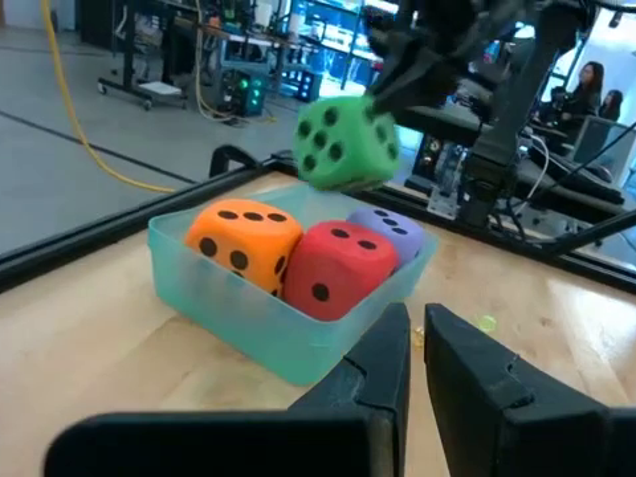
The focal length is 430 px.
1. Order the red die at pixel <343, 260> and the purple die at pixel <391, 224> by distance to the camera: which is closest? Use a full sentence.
Between the red die at pixel <343, 260> and the purple die at pixel <391, 224>, the one that comes first in depth is the red die.
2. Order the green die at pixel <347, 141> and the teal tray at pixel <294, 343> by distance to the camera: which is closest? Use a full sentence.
Between the green die at pixel <347, 141> and the teal tray at pixel <294, 343>, the one that comes first in depth is the teal tray.
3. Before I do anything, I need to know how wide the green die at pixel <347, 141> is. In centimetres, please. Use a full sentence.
Measured across, the green die at pixel <347, 141> comes to 10.0 cm.
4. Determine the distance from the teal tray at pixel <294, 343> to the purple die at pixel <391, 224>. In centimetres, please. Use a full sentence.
The teal tray at pixel <294, 343> and the purple die at pixel <391, 224> sit about 19.4 cm from each other.
